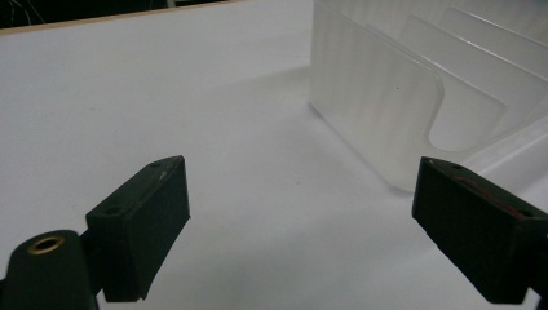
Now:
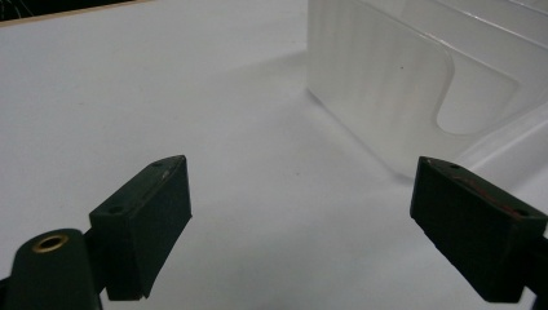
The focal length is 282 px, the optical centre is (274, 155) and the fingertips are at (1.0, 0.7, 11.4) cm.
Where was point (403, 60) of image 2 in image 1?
[399, 80]
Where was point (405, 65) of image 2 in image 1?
[400, 84]
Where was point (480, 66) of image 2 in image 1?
[471, 88]
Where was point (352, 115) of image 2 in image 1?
[351, 129]
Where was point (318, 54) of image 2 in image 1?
[320, 70]
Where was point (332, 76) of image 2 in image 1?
[333, 92]
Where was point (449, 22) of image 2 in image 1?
[444, 46]
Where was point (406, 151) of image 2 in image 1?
[400, 165]
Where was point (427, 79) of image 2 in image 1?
[420, 99]
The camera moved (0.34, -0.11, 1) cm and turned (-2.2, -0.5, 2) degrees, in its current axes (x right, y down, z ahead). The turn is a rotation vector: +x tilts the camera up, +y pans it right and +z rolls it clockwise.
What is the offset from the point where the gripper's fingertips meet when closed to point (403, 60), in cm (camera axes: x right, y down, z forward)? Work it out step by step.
Match in image 1: (399, 80)
Lens distortion: small
With the camera's turn undone = (399, 80) rotated by (2.2, 0.5, -2) degrees = (400, 64)
Shift in y = 64 - 60 = 4 px, too small to triangulate
Depth by eye ~ 14.1 cm
Right of the camera = (x - centre x) * depth / focal length = (403 - 274) * 14.1 / 282 = 6.4 cm
Down from the camera = (y - centre y) * depth / focal length = (60 - 155) * 14.1 / 282 = -4.8 cm
Offset = (right, down, depth) - fingertips = (6.4, -4.8, 14.1) - (1.0, 0.7, 11.4) = (5.4, -5.5, 2.7) cm
Would closing now pinch that exact spot? no
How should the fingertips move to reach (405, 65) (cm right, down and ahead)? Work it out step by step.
Match in image 1: (400, 84)
Lens distortion: small
With the camera's turn undone = (400, 84) rotated by (2.2, 0.5, -2) degrees = (402, 68)
Shift in x = 402 - 405 = -3 px, too small to triangulate
Depth by eye ~ 14.2 cm
Right of the camera = (x - centre x) * depth / focal length = (405 - 274) * 14.2 / 282 = 6.6 cm
Down from the camera = (y - centre y) * depth / focal length = (65 - 155) * 14.2 / 282 = -4.5 cm
Offset = (right, down, depth) - fingertips = (6.6, -4.5, 14.2) - (1.0, 0.7, 11.4) = (5.6, -5.2, 2.8) cm
Would closing now pinch that exact spot? no
